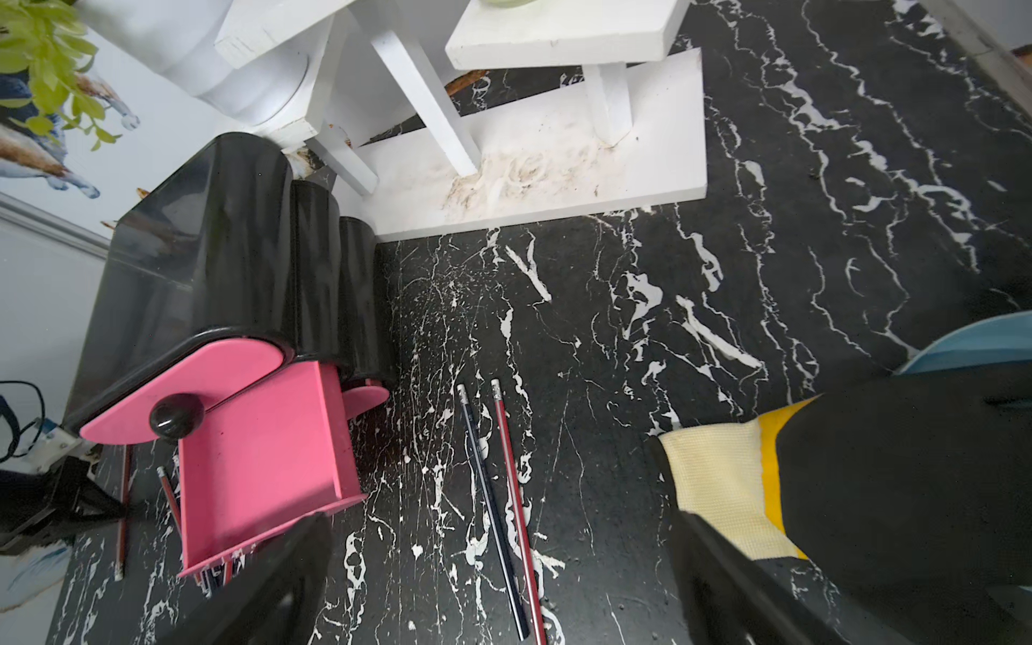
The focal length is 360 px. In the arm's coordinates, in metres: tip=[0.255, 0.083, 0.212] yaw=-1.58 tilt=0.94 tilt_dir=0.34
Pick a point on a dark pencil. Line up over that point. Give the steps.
Dark pencil: pixel (492, 502)
Spot straight below the gripper: (617, 506)
Gap right in the image: about -0.100 m
Gap up in the image: about 0.001 m
Image right, in the arm's axes = (cos(yaw), sin(yaw)) = (cos(-1.58), sin(-1.58)) = (-0.009, -1.000)
Image up, in the arm's axes = (-sin(yaw), cos(yaw)) = (1.000, -0.009)
Move = gap right * image right + gap up * image up = -0.100 * (-0.009, -1.000) + 0.001 * (1.000, -0.009) = (0.002, 0.100) m
New position = tip + move = (0.255, 0.083) + (0.002, 0.100) = (0.257, 0.183) m
Distance to move = sqrt(0.002^2 + 0.100^2) = 0.100 m
Lined up to begin with (within 0.02 m)? 0.100 >= 0.02, so no
